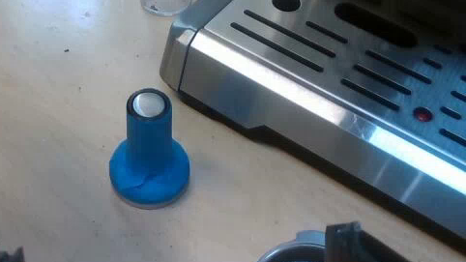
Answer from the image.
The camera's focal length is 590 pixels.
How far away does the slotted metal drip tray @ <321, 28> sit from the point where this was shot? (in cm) The camera sees the slotted metal drip tray @ <321, 28> at a depth of 38.1cm.
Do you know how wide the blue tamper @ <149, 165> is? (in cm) The physical width of the blue tamper @ <149, 165> comes out to 4.2cm.
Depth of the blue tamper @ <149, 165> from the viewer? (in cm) The z-distance from the camera to the blue tamper @ <149, 165> is 34.9cm.
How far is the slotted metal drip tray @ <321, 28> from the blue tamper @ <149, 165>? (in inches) The slotted metal drip tray @ <321, 28> and the blue tamper @ <149, 165> are 5.7in apart.
